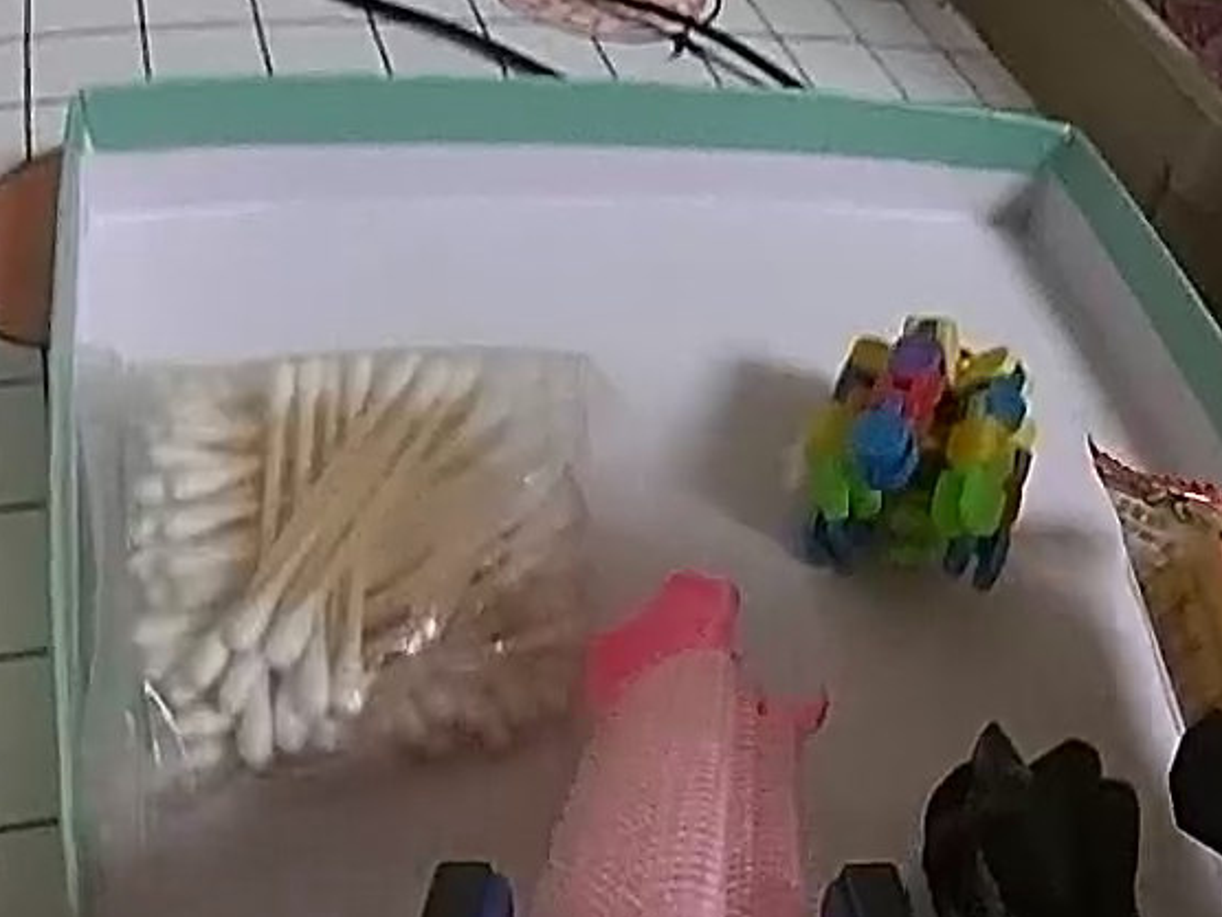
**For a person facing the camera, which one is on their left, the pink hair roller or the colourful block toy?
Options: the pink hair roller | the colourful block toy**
the colourful block toy

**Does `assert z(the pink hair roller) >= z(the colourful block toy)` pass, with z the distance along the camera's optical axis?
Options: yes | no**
no

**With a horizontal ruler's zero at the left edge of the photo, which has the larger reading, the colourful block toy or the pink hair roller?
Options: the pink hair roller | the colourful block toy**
the colourful block toy

